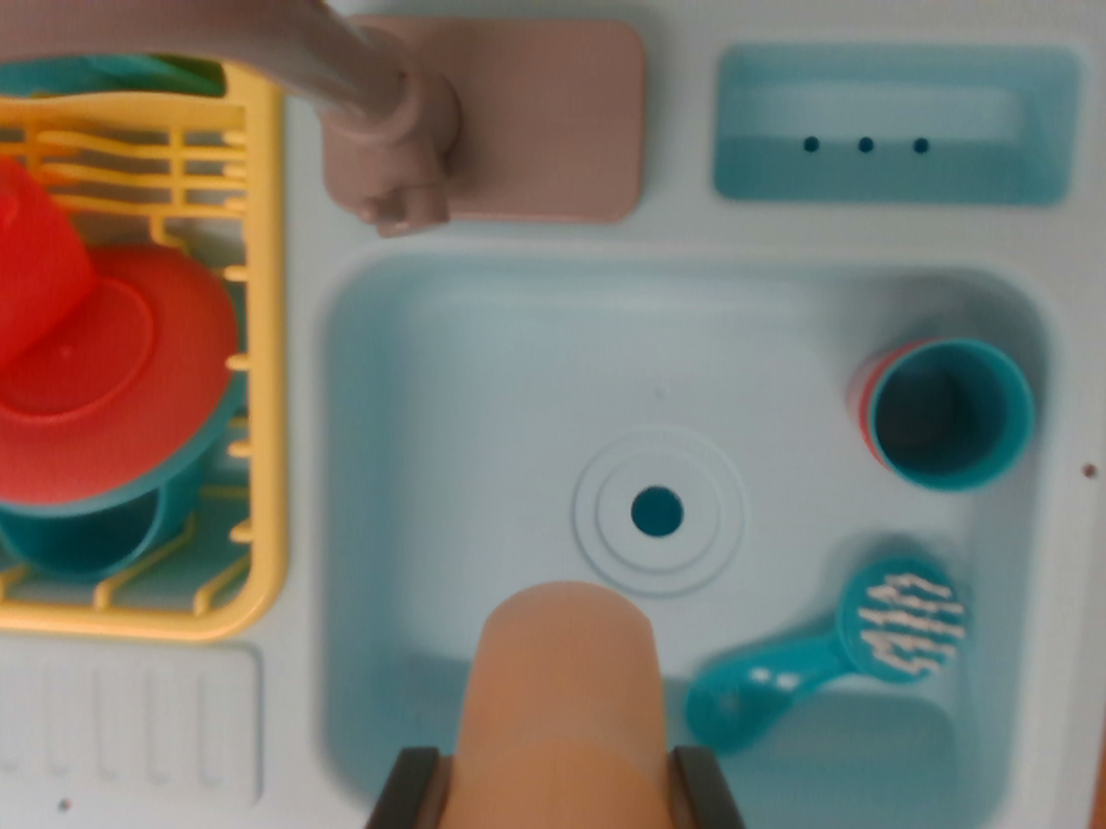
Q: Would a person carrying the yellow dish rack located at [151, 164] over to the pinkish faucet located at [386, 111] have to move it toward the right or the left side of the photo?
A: Right
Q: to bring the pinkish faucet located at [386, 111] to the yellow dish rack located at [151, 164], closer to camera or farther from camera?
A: Farther
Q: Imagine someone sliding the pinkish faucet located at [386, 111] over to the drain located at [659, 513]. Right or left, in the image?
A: Right
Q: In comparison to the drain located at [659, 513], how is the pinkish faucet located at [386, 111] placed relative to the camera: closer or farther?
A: Closer
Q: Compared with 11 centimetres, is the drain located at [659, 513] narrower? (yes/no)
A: Yes
